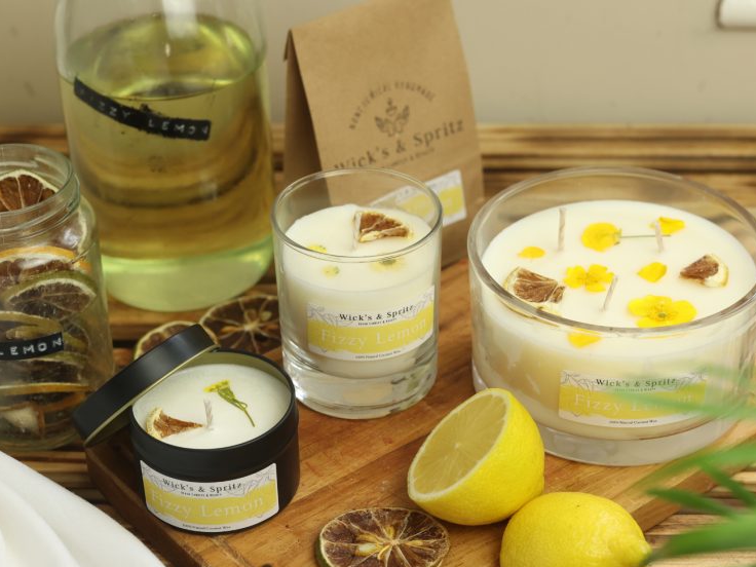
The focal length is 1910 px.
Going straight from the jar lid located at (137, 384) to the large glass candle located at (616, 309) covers 227 mm.
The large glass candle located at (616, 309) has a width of 153 mm.
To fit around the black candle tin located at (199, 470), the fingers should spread 87 mm.
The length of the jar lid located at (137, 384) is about 75 mm.
